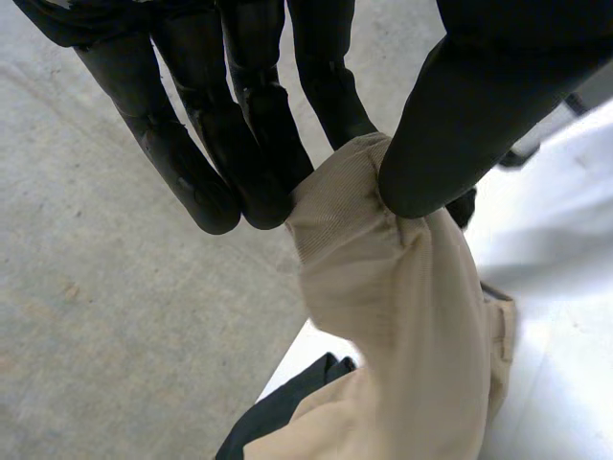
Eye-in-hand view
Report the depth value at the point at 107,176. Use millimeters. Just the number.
711

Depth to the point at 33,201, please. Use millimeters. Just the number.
660

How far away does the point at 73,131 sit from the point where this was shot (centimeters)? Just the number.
69.6

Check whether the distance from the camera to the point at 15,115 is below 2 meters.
Yep.

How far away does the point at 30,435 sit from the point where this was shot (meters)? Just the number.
0.624

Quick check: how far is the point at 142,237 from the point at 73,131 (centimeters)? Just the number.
23.2

